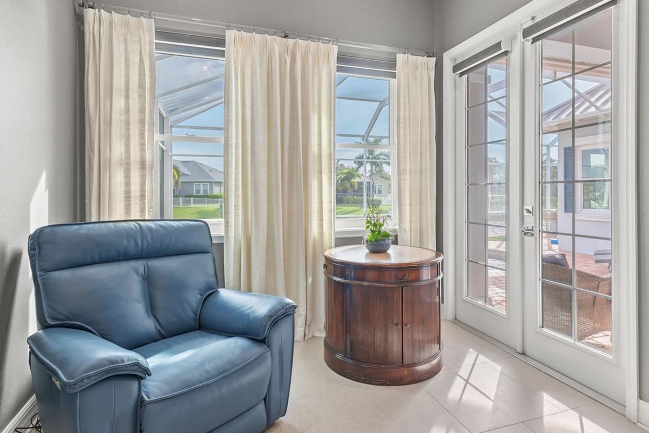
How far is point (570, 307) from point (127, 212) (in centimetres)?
284

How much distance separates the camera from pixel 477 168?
3121 mm

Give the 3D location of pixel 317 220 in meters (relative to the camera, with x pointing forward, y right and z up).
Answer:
(3.15, -0.05, -0.03)

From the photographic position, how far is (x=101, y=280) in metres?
1.92

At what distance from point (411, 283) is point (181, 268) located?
1284 mm

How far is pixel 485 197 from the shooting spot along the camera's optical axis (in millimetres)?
3030

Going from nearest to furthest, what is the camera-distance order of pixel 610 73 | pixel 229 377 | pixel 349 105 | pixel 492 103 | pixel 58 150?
pixel 229 377 → pixel 610 73 → pixel 58 150 → pixel 492 103 → pixel 349 105

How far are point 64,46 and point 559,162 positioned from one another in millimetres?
3093

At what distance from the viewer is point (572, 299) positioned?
91.6 inches

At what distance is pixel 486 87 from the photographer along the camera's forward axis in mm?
2973

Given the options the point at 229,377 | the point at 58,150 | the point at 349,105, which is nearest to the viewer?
the point at 229,377

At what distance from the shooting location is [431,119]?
3373mm

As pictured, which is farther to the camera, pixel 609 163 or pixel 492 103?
pixel 492 103

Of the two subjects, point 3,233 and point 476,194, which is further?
point 476,194

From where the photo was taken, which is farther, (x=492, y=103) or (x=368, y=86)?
(x=368, y=86)

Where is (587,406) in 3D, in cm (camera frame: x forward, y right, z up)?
(206, 134, -96)

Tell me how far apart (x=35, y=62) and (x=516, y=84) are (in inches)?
111

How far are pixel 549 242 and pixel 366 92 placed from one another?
6.28 feet

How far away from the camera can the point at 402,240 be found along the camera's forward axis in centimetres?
337

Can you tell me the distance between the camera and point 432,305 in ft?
8.00

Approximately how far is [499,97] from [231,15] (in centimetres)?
207

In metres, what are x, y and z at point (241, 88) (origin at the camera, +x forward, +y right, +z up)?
(2.92, -0.60, 0.94)

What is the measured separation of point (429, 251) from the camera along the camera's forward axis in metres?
2.69
